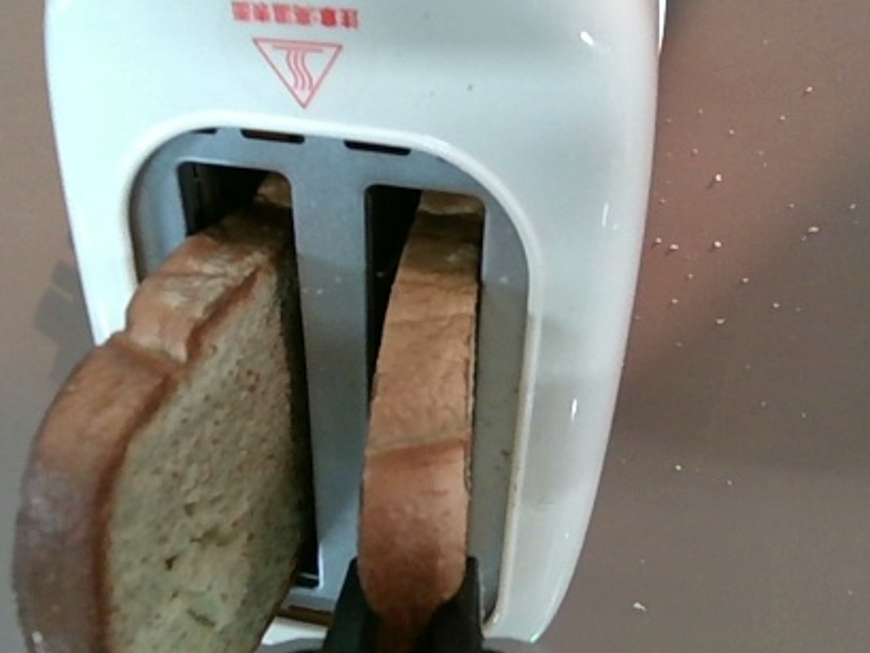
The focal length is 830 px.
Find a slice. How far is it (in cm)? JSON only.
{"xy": [417, 479], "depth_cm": 13.9}
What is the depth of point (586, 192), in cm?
15.9
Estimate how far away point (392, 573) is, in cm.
13.5
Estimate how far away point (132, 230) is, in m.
0.183
